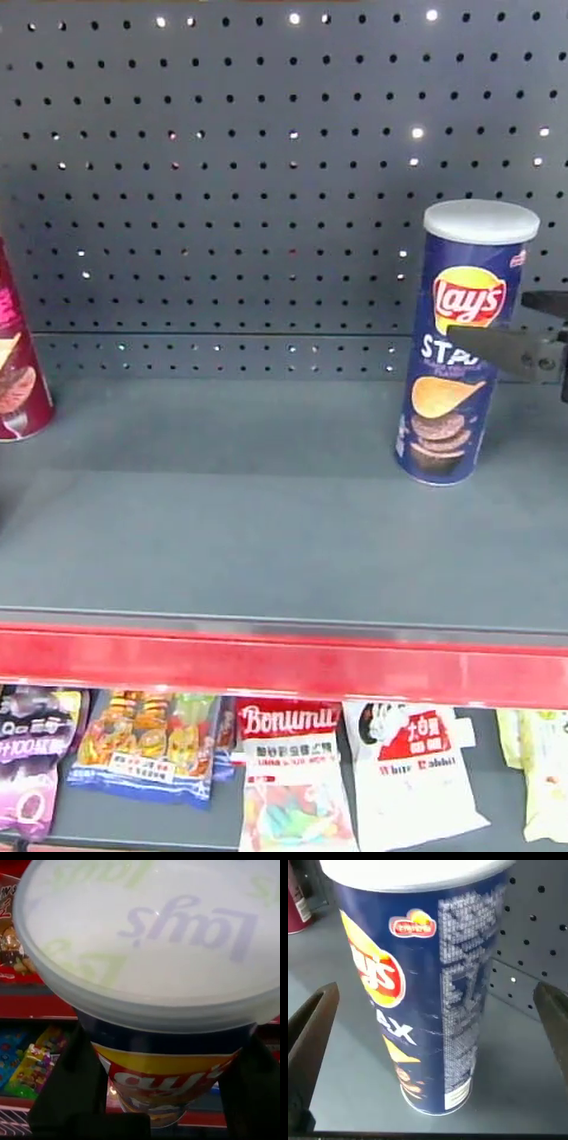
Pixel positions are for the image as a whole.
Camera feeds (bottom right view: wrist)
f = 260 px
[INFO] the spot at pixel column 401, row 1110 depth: 230 mm.
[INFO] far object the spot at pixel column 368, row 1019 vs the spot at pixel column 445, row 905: The spot at pixel column 368, row 1019.
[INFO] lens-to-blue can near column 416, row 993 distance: 103 mm.
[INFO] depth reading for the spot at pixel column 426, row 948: 86 mm.
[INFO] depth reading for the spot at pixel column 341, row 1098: 237 mm.
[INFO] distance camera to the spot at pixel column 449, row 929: 82 mm.
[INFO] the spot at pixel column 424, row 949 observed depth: 86 mm.
